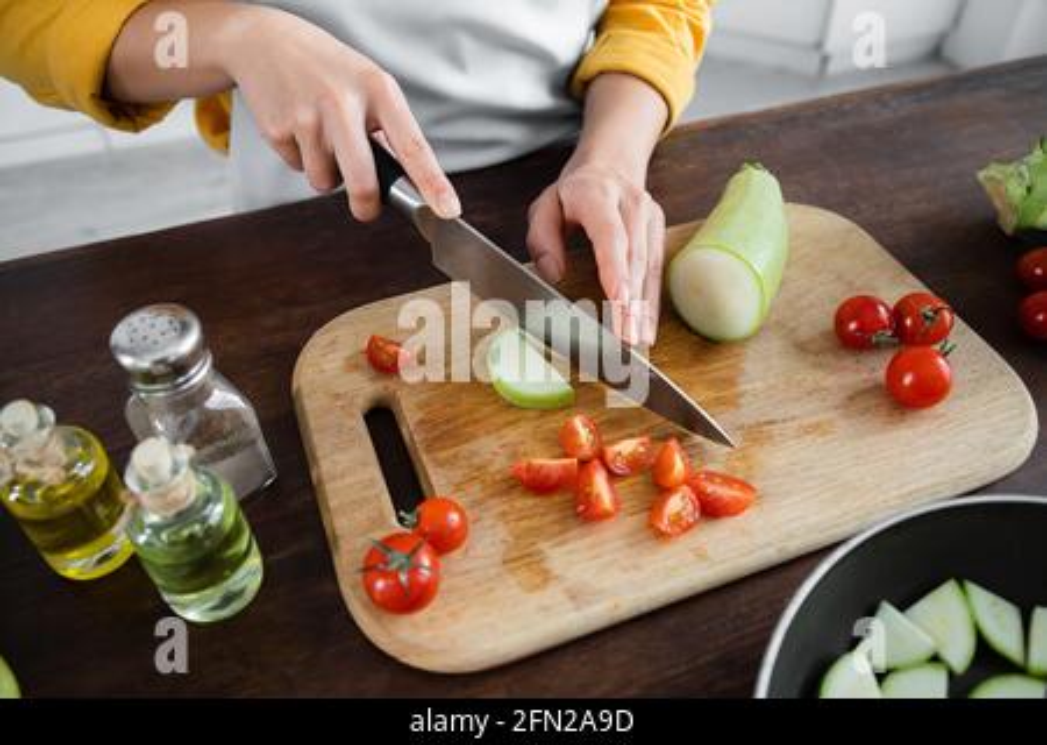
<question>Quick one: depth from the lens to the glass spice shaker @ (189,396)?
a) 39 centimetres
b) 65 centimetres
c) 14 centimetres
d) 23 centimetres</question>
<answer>b</answer>
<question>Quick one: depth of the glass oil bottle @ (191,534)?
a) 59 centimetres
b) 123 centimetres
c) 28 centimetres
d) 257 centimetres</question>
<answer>a</answer>
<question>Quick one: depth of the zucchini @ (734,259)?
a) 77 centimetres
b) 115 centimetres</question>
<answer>a</answer>
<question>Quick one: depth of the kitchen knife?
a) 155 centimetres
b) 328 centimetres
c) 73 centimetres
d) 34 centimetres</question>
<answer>c</answer>
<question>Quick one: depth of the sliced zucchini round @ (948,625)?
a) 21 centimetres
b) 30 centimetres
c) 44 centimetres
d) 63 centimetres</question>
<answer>d</answer>
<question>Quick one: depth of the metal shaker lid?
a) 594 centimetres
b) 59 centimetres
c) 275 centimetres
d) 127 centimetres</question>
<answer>b</answer>
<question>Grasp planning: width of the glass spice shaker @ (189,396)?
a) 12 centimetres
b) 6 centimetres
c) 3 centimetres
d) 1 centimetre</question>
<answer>b</answer>
